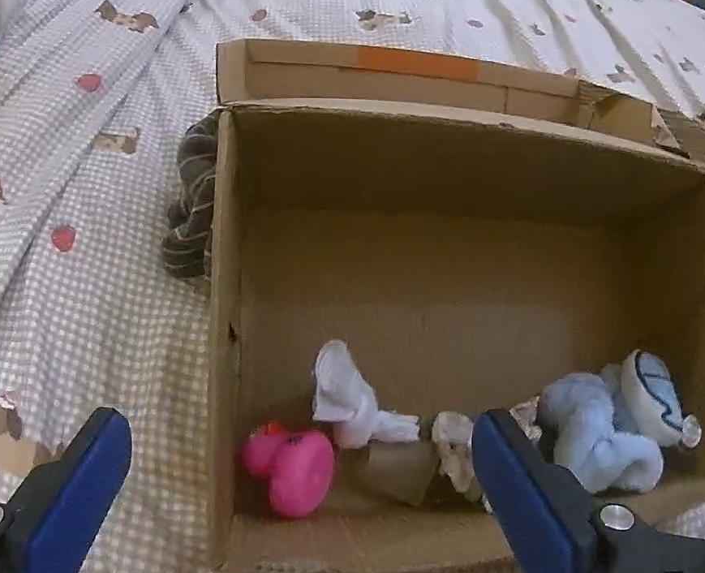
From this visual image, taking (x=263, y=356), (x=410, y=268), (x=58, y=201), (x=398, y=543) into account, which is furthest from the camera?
(x=58, y=201)

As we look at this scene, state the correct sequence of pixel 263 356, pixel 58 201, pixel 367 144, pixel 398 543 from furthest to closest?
pixel 58 201, pixel 263 356, pixel 367 144, pixel 398 543

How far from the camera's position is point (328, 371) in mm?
223

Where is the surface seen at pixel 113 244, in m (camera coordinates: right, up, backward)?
(-0.169, 0.029, -0.325)

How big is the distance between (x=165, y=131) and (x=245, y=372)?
25.5cm

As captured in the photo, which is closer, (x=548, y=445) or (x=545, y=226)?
(x=548, y=445)

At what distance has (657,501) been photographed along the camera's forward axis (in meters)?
0.209

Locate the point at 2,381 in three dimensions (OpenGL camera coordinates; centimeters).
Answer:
(-21.1, -5.9, -24.5)

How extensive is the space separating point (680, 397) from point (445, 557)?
0.203m

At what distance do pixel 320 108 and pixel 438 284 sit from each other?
141 mm

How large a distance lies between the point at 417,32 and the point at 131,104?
353mm

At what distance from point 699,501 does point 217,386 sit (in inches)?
9.52

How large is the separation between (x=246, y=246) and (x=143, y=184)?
140mm

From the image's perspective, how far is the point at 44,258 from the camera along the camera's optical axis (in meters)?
0.302

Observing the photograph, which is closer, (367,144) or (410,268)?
(367,144)

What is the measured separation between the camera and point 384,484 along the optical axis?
25.6 cm

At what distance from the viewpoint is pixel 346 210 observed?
0.301 metres

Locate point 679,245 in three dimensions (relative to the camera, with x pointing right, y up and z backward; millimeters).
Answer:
(215, 25, -276)

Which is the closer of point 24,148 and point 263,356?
point 263,356

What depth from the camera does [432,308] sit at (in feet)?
0.971

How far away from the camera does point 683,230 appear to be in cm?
27.1

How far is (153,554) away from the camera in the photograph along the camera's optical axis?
0.204 meters

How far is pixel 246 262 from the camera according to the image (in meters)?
0.284
